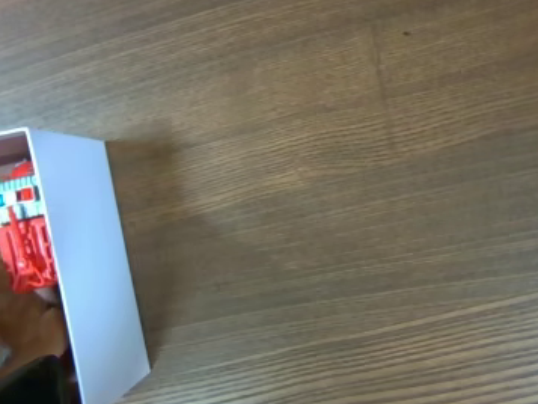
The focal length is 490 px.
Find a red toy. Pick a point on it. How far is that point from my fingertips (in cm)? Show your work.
Where the fingertips would meet: at (311, 381), depth ≈ 9.5 cm
Red toy: at (26, 257), depth ≈ 32.5 cm
Ahead = object depth - fingertip depth = 32.5 - 9.5 = 23.0 cm
Right of the fingertips ≈ -19.1 cm
Down from the fingertips ≈ 0.2 cm
Total distance = √(ahead² + right² + down²) = √(23.0² + (-19.1)² + 0.2²) = 29.9 cm
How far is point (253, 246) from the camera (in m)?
0.38
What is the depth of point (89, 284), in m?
0.34
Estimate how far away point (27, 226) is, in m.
0.33
